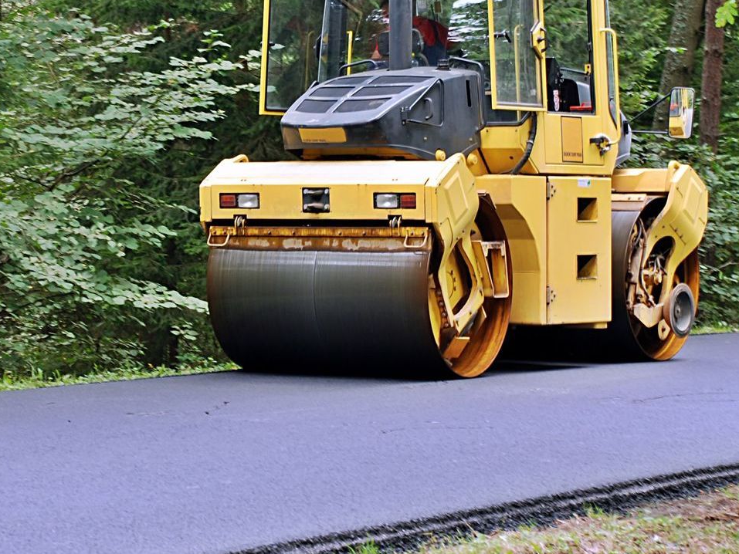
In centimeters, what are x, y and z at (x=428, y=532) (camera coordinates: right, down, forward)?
(22, 96, 561)

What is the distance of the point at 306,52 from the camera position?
11.3 meters

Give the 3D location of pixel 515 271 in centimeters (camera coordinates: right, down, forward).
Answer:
(107, -4, 1109)

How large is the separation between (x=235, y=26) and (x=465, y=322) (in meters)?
7.45

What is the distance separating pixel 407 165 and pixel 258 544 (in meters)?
5.03

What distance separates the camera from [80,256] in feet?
39.2

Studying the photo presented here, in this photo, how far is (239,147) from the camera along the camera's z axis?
16704 mm

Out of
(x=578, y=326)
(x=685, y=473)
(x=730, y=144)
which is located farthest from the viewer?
(x=730, y=144)

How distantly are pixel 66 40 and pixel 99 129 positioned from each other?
1.17 meters

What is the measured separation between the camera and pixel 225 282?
10132 mm

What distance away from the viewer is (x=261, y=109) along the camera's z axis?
1133cm

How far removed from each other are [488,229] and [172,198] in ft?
19.0

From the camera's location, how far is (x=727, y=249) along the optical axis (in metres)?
22.1

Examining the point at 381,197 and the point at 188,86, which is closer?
the point at 381,197

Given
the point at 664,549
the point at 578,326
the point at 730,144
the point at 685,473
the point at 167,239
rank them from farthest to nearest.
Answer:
1. the point at 730,144
2. the point at 167,239
3. the point at 578,326
4. the point at 685,473
5. the point at 664,549

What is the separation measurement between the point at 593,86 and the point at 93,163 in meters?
4.87

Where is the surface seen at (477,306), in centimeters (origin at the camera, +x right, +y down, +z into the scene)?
(75, 21, 1050)

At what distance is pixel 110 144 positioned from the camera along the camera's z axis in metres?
12.7

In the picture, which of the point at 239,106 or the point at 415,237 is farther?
the point at 239,106

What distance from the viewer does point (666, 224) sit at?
12.7m

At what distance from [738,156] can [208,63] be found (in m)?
11.9

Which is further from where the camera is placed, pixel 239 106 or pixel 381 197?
pixel 239 106

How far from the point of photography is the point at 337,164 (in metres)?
10.1
